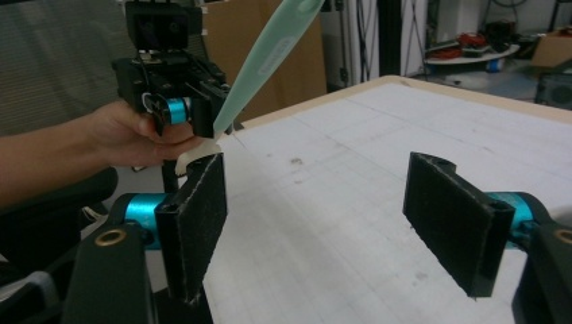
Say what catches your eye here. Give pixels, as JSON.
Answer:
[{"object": "utensil", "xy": [266, 57]}]

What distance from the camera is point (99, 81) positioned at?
7.030 feet

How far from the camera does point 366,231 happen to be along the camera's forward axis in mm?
291

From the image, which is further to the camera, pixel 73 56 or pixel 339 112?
pixel 73 56

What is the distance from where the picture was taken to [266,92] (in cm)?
192.1

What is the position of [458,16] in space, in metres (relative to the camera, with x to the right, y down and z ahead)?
(1.559, -1.311, 2.637)

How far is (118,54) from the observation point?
213.5cm

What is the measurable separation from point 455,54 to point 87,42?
9.707 ft

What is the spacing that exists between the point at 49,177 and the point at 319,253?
0.285 meters

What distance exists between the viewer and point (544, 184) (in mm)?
305

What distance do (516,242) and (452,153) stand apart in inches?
14.15

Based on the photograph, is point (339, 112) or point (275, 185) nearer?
point (275, 185)

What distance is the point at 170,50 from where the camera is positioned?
9.63 inches

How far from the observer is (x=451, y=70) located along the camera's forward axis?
268.8 cm

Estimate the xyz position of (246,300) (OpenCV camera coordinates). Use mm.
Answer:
(-34, 118, 248)

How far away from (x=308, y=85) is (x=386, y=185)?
5.774 ft

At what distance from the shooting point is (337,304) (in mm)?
230

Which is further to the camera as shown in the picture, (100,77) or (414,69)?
(414,69)
